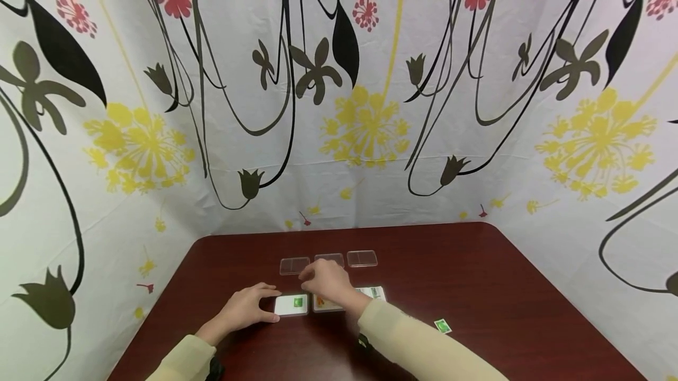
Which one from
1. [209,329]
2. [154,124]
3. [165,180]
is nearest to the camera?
[209,329]

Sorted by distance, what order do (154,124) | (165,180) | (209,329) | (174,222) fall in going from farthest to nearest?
(174,222), (165,180), (154,124), (209,329)

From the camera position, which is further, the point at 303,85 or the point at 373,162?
the point at 373,162

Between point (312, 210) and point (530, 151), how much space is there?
647 millimetres

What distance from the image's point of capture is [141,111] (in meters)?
0.54

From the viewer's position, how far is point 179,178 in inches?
26.05

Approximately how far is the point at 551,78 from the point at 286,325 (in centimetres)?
88.4

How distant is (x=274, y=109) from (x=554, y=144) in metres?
0.70

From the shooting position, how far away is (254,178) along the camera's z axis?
699 millimetres

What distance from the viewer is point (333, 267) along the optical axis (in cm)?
52.9

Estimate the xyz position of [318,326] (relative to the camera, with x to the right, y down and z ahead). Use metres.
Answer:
(-0.032, 0.333, 0.556)

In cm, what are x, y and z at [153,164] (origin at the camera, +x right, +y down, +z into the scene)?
(-42.1, -6.7, 59.2)

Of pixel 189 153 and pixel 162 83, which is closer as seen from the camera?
pixel 162 83

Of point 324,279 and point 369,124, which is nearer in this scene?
point 324,279

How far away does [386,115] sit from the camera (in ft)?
2.09

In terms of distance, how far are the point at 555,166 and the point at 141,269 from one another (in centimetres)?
103.5

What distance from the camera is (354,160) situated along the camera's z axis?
0.72m

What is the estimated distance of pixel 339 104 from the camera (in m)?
0.63

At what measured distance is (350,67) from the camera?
1.883ft

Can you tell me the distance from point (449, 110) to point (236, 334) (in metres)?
0.78

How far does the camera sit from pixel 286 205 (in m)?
0.79

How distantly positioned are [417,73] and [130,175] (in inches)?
27.90

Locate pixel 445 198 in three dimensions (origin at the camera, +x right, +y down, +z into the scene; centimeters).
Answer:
(36.3, 3.2, 81.7)
